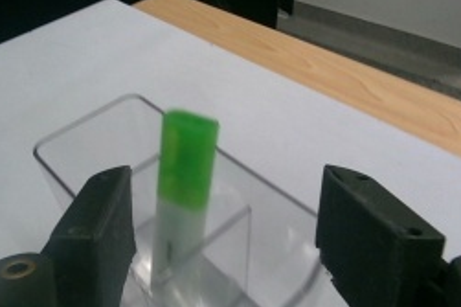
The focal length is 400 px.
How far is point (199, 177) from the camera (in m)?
0.17
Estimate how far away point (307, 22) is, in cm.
173.4
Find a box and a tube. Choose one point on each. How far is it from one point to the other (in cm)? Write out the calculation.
Box: at (78, 142), depth: about 19.6 cm
Tube: at (188, 170), depth: about 17.0 cm
Difference across the image: about 5.6 cm
Depth difference = 19.6 - 17.0 = 2.6 cm
Straight-line distance = sqrt(difference across the image^2 + depth difference^2) = sqrt(5.6^2 + 2.6^2) = 6.2 cm
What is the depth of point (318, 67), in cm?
42.6
